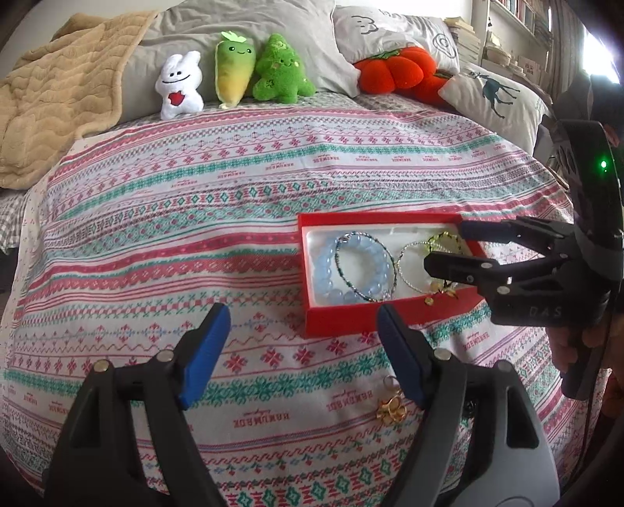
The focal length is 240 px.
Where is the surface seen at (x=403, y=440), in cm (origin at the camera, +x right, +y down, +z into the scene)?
(7.8, 15.0, 12.6)

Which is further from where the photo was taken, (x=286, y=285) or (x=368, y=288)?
(x=286, y=285)

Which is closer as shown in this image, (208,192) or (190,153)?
(208,192)

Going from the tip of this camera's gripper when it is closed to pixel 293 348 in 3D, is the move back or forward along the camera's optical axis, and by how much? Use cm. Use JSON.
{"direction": "forward", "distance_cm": 5.0}

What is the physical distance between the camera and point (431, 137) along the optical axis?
41.5 cm

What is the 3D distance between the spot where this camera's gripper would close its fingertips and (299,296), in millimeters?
85

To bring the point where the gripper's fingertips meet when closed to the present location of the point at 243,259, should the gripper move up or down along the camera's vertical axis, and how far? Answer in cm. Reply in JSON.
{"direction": "up", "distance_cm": 2.1}

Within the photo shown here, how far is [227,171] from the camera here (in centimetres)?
32.4

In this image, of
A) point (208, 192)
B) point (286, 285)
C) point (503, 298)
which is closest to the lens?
point (503, 298)

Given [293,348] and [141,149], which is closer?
[293,348]

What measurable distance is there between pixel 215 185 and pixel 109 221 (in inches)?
6.01

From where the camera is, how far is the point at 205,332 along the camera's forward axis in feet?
0.29

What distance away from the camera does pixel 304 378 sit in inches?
6.45

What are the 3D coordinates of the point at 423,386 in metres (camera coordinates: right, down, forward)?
(0.040, 0.046, 0.061)

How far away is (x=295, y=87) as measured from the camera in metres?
0.50

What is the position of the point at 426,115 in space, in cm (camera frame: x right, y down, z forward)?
(28.0, -29.1, 42.8)

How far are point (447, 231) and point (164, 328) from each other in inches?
11.11

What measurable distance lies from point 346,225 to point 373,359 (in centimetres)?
12.1

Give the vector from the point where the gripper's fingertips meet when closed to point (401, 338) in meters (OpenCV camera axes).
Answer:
(0.040, 0.002, -0.047)

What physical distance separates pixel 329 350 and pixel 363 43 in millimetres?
949

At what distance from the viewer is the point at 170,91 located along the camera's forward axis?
1.358ft

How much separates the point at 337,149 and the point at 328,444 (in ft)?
1.22

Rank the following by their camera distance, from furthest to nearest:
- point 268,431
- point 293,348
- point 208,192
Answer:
point 208,192 > point 293,348 > point 268,431

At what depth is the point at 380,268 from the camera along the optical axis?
0.618ft

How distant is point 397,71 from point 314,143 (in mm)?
550

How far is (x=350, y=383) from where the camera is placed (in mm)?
163

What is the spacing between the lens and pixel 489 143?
0.37m
